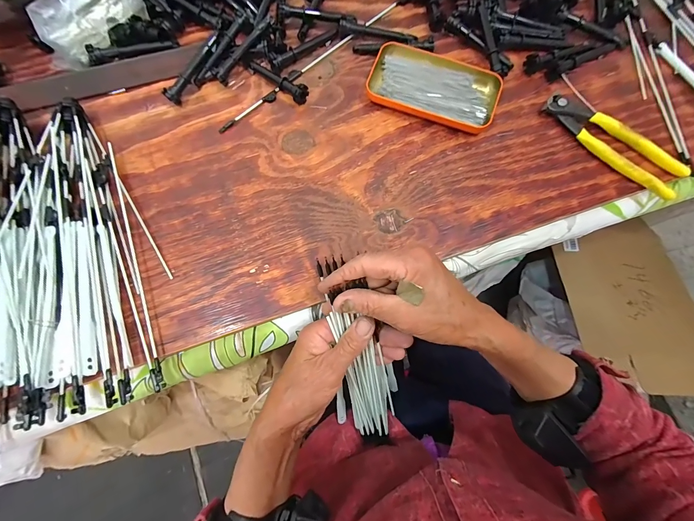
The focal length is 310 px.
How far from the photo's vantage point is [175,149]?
359mm

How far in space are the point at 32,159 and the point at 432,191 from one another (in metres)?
0.41

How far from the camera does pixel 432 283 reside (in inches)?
9.76

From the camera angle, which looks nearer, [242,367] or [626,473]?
[626,473]

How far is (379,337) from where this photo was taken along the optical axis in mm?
317

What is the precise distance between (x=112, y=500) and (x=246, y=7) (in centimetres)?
136.4

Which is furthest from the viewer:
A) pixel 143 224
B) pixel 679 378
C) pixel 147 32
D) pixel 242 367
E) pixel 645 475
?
pixel 679 378

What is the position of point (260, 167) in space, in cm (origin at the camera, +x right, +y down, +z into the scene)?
(-9.6, -10.4, 35.2)

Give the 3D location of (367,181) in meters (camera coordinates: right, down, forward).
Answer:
(0.023, -0.088, 0.348)

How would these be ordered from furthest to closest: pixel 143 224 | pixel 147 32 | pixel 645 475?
pixel 147 32, pixel 143 224, pixel 645 475

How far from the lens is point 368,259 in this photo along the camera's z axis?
25.8 centimetres

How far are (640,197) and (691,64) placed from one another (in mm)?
187

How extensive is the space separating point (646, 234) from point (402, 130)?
37.41 inches

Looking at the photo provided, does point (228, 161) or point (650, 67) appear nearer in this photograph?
point (228, 161)

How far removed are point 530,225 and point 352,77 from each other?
0.27m

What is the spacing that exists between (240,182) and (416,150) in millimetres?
201

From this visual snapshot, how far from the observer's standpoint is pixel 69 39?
14.18 inches

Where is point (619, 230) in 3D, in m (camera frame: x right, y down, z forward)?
(0.735, -0.082, 0.848)

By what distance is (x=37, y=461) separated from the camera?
2.069 feet

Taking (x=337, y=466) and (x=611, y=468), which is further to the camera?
(x=337, y=466)

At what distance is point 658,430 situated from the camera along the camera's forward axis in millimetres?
272

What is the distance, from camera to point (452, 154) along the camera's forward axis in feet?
1.17

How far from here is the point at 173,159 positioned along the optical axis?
0.35 metres
